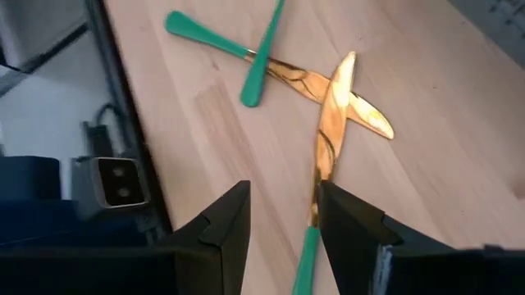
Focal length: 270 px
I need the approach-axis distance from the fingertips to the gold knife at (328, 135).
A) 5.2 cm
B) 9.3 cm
B)

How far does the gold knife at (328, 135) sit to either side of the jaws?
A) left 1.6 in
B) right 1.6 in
B)

